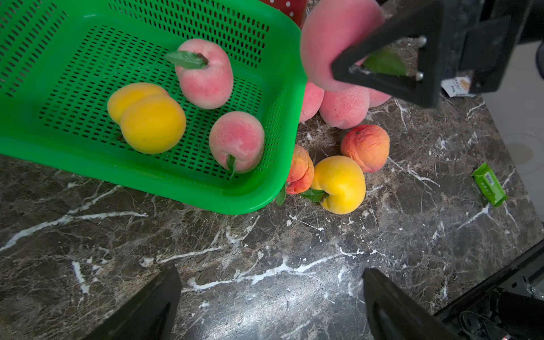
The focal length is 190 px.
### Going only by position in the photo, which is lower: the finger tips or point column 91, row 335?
point column 91, row 335

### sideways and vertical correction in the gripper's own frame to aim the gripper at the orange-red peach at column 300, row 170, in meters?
right 0.042 meters / down 0.031 meters

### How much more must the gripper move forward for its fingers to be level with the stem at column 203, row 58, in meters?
0.215 meters

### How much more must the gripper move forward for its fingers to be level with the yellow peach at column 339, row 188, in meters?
0.164 meters

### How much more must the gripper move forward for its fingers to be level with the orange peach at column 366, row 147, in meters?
0.219 meters

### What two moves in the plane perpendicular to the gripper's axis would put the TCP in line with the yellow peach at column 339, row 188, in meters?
right 0.096 meters / down 0.055 meters

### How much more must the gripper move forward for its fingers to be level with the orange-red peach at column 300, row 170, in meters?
0.168 meters

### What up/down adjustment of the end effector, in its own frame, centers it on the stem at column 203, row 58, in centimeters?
up 9.7 centimeters

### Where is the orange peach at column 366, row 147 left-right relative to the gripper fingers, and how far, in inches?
right 6.0 inches

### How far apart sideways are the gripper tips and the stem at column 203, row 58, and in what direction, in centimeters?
left 8.4 centimeters

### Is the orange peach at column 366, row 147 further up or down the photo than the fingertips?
up

